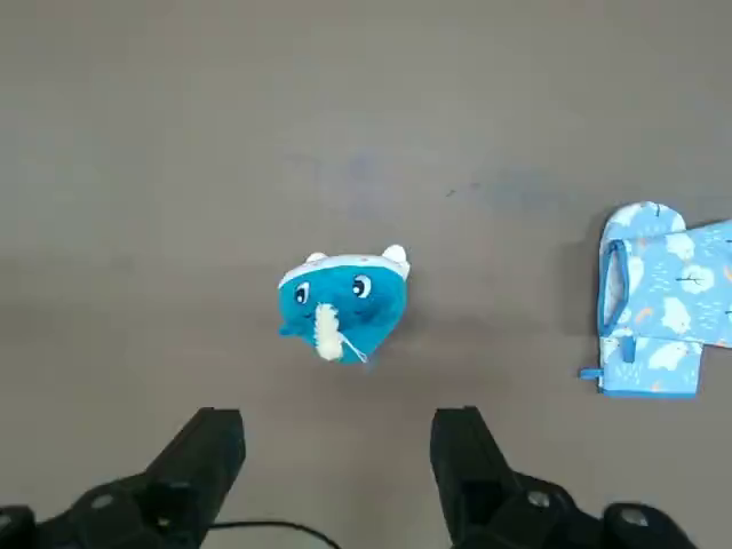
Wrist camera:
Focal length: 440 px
ok so the small blue doll and pixel 146,241, which one is further away from the camera in this shot pixel 146,241
Estimate the distance between the camera and pixel 356,70. Use centimetres. Just the number. 58.2
How far does the oven mitt @ 668,300 lie from the point of view of this shot, in centimetres? Just the number. 56.0
Range to the table @ 173,148, in centimetres? Just the number. 60.3
If I drew a straight line from pixel 265,20 to pixel 42,360, how long would it be, in centimetres? Just the number. 58.3
